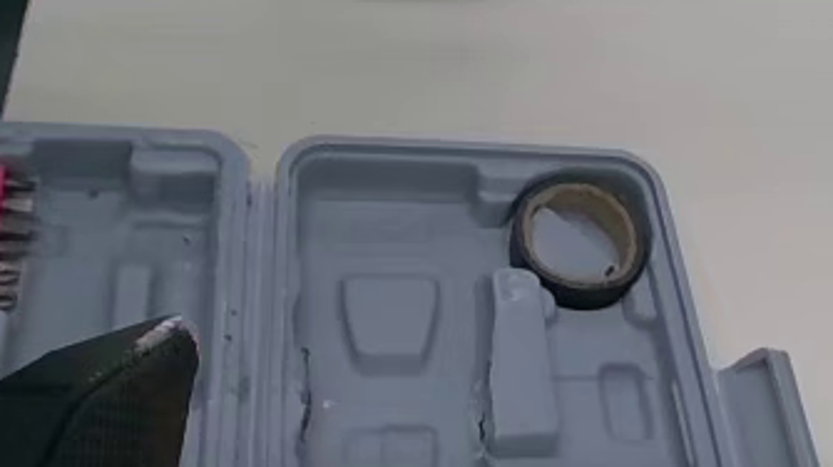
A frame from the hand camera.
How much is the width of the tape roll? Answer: Roughly 0.042 m.
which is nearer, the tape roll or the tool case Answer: It's the tool case.
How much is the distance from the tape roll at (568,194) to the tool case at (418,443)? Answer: About 0.095 m, straight-line.
